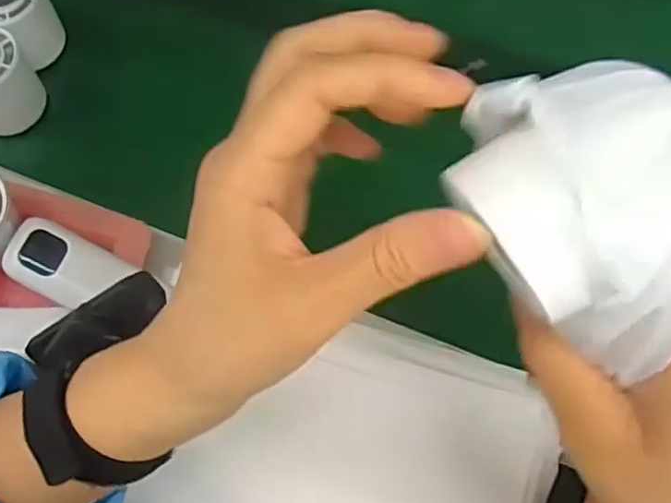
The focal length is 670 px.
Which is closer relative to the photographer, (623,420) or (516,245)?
(516,245)

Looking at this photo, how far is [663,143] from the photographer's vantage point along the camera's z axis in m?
0.183

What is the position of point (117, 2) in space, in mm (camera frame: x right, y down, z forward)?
(-183, -210, 533)

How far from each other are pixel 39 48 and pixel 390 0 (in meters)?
0.348

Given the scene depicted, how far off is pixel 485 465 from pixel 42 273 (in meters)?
0.267

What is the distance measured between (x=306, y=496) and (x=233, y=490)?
42 mm

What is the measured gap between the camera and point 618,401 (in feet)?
0.821

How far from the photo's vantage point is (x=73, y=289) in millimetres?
359

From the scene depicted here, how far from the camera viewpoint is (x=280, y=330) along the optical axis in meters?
0.200

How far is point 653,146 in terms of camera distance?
0.183m

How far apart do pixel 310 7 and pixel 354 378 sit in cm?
39.1

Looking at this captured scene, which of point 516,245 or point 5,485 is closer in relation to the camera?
point 516,245

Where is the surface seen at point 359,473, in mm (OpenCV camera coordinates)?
(10, 126, 391)

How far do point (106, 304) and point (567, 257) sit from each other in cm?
19.3

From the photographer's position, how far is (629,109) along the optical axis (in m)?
0.184

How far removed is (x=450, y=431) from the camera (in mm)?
400

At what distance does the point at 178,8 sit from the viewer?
578 mm

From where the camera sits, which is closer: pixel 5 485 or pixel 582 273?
pixel 582 273

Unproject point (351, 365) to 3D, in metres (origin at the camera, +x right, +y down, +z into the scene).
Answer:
(0.005, 0.066, 0.398)

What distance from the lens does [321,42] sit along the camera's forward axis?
0.223m
